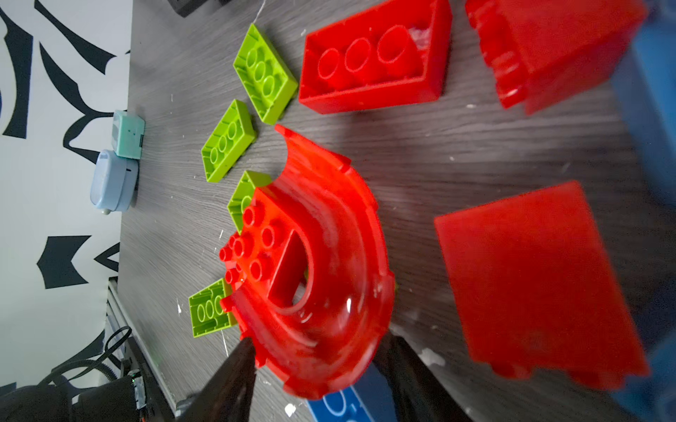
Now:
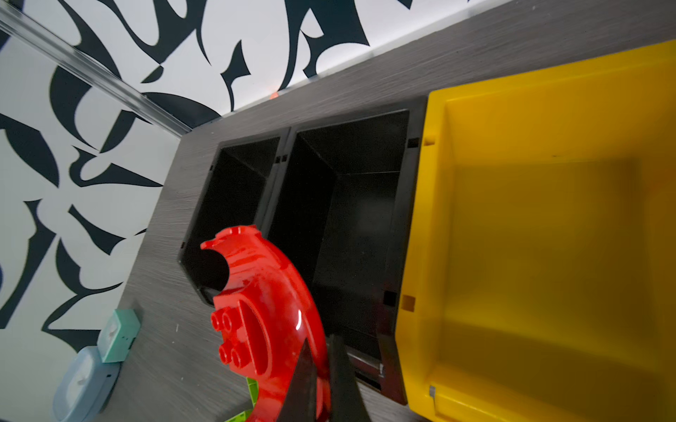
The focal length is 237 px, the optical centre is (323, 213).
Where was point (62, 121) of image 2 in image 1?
out of view
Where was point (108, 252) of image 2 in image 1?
[102, 71]
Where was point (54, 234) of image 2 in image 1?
[31, 37]
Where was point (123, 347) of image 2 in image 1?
[132, 143]
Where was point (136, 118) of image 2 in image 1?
out of view
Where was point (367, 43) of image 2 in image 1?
out of view
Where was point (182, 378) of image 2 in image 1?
[184, 136]
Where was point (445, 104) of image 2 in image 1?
out of view
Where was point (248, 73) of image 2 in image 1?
out of view
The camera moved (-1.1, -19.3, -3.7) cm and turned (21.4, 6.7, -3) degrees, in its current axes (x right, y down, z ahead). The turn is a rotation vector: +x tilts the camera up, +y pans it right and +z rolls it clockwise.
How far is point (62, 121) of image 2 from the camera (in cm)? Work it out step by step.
Same point in image 1: out of view, so can't triangulate
Depth ≈ 47.4 cm
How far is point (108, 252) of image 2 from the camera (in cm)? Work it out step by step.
Same point in image 1: (102, 71)
Lens distortion: small, but non-square pixels can throw off triangulation
Depth ≈ 52.9 cm
